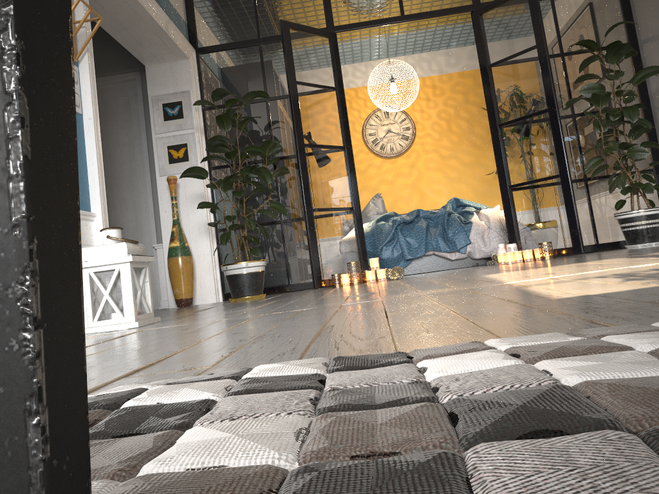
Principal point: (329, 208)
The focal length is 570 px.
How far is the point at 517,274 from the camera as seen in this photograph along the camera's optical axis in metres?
2.72

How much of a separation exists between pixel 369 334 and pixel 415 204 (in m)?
6.71

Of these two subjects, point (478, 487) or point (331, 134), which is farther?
point (331, 134)

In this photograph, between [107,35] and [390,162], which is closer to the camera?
[107,35]

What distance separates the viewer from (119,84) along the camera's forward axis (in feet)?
18.4

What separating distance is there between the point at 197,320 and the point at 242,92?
3.20 m

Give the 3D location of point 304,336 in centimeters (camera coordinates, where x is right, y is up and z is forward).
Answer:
(-6, -28, 125)

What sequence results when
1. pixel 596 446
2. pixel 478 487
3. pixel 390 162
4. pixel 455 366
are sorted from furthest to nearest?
pixel 390 162, pixel 455 366, pixel 596 446, pixel 478 487

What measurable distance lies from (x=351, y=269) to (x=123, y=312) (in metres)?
2.59

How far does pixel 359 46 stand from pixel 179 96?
9.97 feet

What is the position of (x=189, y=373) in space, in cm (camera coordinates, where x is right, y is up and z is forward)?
(-23, -27, 93)

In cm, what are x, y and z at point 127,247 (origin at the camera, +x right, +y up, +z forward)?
(-92, -18, 260)

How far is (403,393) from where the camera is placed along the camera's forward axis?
0.48 m

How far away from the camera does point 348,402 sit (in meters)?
0.47

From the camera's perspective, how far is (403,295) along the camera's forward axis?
228cm

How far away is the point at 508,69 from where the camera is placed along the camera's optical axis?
497 centimetres

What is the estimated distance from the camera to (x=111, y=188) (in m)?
5.54

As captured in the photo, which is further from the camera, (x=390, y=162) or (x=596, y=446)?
(x=390, y=162)

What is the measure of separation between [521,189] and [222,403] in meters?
4.74

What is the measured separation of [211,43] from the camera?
212 inches

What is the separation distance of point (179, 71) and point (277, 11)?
108 centimetres

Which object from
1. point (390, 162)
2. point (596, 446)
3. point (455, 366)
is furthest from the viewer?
point (390, 162)

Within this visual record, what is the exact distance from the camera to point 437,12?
17.2 feet
